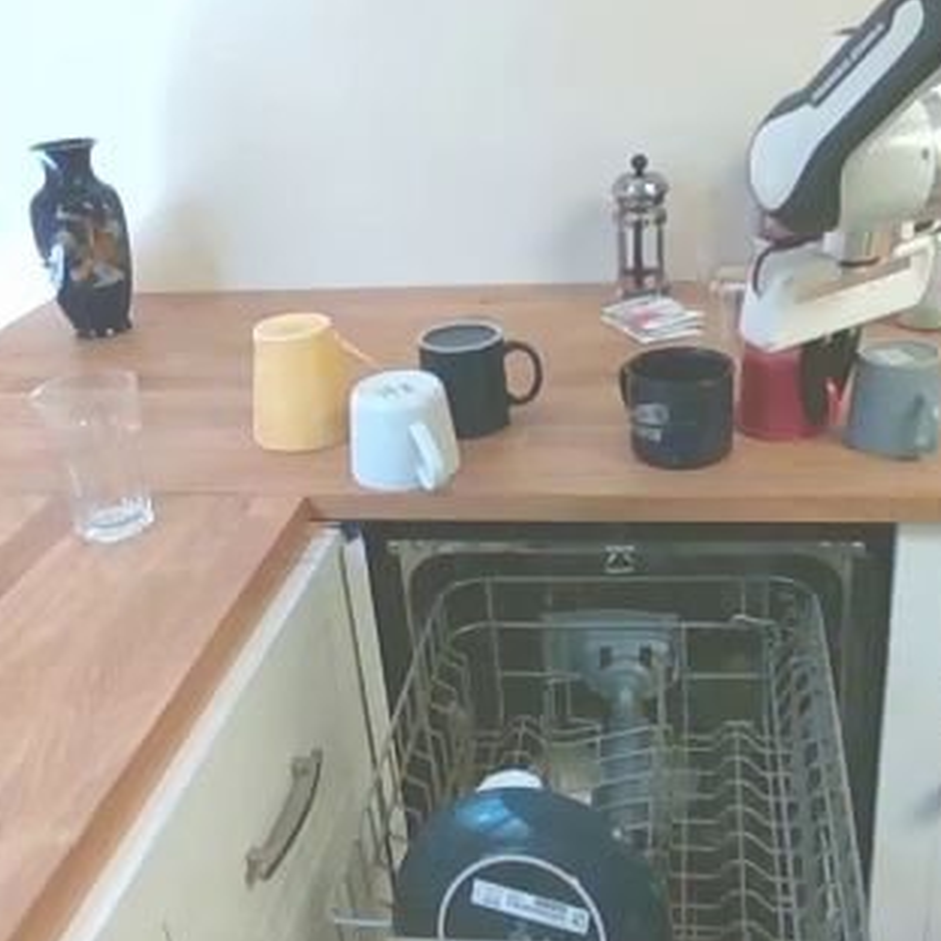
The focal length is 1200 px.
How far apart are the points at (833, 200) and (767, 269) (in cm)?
14.0
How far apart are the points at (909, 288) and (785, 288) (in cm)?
15.9
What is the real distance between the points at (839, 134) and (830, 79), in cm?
3.7
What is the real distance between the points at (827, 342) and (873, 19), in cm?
35.0
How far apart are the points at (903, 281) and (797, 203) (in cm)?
25.8
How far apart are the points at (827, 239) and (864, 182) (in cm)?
14.4
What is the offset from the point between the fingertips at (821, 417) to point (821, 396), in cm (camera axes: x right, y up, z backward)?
-0.8, 1.9, 2.9
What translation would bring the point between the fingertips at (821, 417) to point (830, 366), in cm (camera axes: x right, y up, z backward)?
-0.3, 4.5, 4.2
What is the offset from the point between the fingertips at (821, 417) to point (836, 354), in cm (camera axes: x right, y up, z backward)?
0.1, 5.6, 4.5
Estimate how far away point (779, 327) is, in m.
0.992
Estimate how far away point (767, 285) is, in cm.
97.9
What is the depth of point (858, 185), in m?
0.838
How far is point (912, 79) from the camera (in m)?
0.733
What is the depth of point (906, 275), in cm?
105.6
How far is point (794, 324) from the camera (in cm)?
100.1
